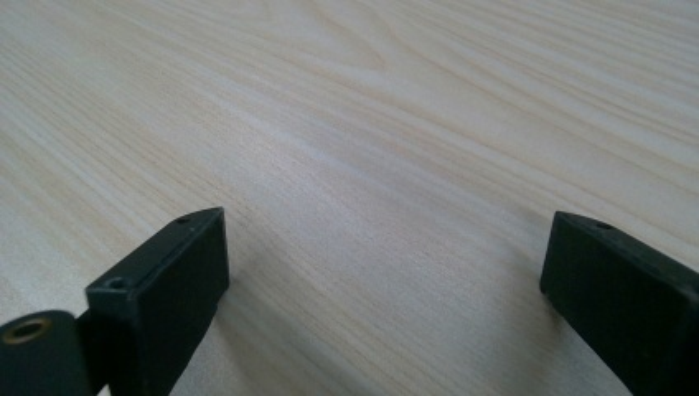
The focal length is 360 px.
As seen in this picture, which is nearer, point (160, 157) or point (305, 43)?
point (160, 157)

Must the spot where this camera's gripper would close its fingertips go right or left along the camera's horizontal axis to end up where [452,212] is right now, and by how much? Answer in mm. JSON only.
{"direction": "right", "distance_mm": 23}

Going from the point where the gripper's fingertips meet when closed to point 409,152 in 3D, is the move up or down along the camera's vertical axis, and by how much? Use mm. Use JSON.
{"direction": "up", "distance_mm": 22}

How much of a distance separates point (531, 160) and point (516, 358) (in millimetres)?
63

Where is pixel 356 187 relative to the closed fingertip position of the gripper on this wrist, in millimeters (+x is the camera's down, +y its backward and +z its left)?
(-10, -2, 6)

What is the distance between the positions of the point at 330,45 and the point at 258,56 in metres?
0.030

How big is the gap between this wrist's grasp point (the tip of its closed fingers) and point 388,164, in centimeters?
1.9

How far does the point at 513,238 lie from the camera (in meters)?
0.106

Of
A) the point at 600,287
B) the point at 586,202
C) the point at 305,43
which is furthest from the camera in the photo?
the point at 305,43

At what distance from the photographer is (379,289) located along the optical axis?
9.9cm

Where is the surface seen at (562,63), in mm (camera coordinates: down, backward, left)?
(-53, -141, -85)

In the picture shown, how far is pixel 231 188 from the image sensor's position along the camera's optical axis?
11.4cm

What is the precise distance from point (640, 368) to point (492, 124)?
8.6 centimetres

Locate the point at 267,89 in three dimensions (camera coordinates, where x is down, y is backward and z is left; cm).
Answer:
(-4.0, -13.4, 3.0)

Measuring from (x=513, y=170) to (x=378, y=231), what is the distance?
0.165ft

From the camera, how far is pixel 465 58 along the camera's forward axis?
14.3 centimetres

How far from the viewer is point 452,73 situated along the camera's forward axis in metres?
0.139

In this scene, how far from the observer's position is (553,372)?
89mm

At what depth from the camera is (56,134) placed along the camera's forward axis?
0.124 metres

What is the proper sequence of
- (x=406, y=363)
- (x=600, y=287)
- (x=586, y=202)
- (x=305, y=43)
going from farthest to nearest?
(x=305, y=43), (x=586, y=202), (x=406, y=363), (x=600, y=287)

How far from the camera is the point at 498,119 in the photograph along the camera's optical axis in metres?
0.128

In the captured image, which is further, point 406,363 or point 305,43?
point 305,43

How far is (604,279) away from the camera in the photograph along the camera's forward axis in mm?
68

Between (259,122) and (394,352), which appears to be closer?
(394,352)

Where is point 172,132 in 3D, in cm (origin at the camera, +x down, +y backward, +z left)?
(-2.3, -12.4, 6.2)

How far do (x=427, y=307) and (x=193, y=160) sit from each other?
0.286ft
